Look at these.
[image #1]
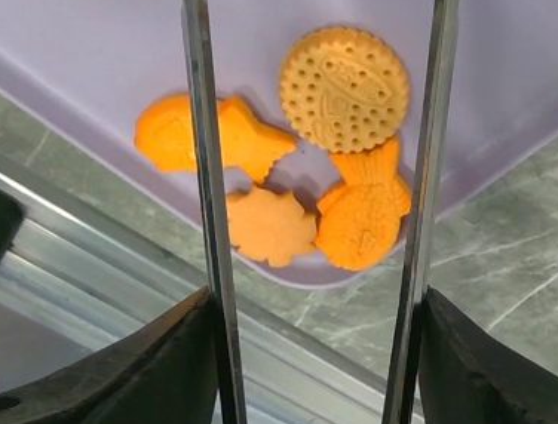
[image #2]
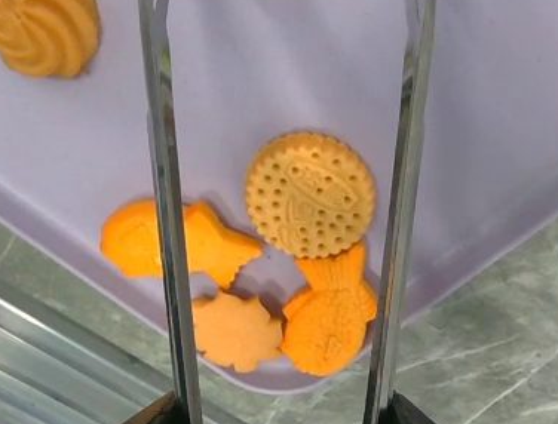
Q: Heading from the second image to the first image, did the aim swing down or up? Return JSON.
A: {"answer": "down"}
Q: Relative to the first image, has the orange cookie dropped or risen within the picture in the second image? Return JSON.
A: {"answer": "dropped"}
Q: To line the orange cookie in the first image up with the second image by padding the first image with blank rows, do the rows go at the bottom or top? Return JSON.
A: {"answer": "top"}
